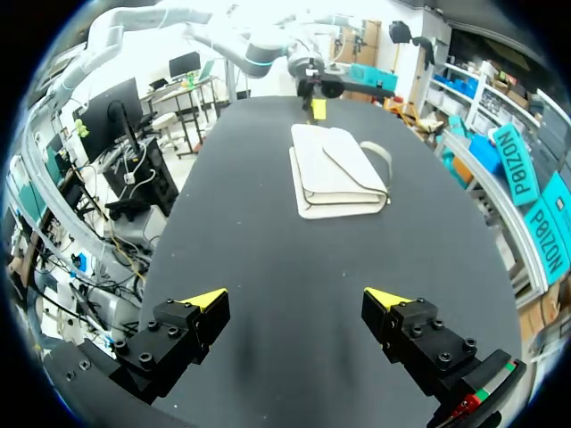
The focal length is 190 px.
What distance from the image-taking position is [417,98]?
238.6 centimetres

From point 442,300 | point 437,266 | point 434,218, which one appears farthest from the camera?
point 434,218

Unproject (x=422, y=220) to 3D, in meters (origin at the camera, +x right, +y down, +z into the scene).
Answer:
(0.230, -0.002, 0.287)

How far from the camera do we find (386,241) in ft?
0.849

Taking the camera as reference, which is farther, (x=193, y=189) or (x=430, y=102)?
(x=430, y=102)

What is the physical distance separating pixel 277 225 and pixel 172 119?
2345 millimetres

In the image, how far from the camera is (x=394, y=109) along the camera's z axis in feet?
8.721

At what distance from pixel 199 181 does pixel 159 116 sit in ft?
10.112

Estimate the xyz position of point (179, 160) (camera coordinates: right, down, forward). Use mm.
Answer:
(-1301, -695, 1763)

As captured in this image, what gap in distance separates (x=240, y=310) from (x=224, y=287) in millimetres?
36

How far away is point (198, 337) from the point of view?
2.68 inches

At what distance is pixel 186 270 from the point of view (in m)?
0.216

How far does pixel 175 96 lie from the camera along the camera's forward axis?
117.7 cm

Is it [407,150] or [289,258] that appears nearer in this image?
[289,258]

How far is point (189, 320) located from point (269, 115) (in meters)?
0.608

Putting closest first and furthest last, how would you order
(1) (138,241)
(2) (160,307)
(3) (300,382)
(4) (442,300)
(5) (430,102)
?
1. (2) (160,307)
2. (3) (300,382)
3. (4) (442,300)
4. (1) (138,241)
5. (5) (430,102)

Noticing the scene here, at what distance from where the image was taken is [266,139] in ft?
1.400

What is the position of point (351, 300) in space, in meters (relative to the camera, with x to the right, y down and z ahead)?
(0.067, 0.094, 0.205)

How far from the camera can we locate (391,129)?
21.07 inches

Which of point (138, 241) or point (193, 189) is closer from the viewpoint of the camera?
point (193, 189)

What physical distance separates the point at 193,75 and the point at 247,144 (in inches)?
64.55

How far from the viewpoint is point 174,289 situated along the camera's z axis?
0.198 m

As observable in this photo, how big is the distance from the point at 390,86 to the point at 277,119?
1.289 m
